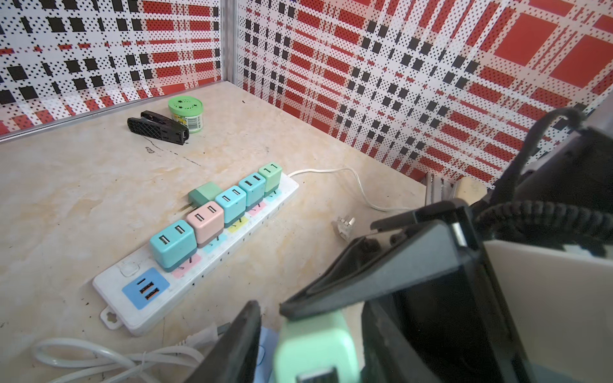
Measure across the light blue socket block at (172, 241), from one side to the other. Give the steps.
Actual span ≈ 4.4 cm
Edges: (164, 229), (184, 259)
Apparent span = √((184 - 164)² + (259 - 229)²) = 36 px
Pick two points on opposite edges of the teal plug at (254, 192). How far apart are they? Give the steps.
Actual span ≈ 4.7 cm
Edges: (249, 175), (258, 203)
Apparent span = √((258 - 249)² + (203 - 175)²) = 29 px
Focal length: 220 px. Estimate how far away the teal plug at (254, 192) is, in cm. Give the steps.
Depth = focal length · actual span / apparent span = 220 · 4.7 / 29 = 35.7 cm
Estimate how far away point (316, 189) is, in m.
0.474
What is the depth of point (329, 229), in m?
0.408
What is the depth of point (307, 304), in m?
0.082
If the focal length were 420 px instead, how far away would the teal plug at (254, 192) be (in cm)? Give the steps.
Depth = focal length · actual span / apparent span = 420 · 4.7 / 29 = 68.1 cm
